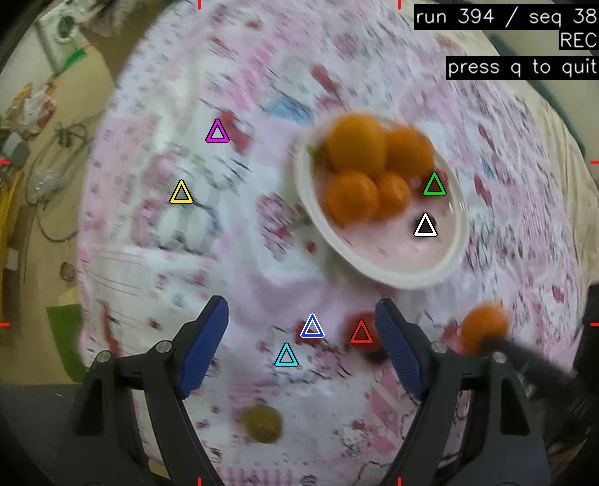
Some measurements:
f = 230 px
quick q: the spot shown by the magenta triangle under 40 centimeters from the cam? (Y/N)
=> Y
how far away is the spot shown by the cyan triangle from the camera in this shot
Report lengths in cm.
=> 15.8
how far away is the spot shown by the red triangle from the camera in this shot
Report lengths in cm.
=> 16.3
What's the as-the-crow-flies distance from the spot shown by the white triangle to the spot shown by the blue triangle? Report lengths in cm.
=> 14.7
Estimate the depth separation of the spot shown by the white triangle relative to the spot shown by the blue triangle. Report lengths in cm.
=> 3.9
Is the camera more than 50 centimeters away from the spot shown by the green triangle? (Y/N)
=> N
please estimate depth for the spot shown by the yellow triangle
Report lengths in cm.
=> 15.3
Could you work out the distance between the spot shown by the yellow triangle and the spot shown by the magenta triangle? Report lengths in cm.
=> 6.1
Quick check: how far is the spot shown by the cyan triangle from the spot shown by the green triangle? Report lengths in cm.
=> 22.1
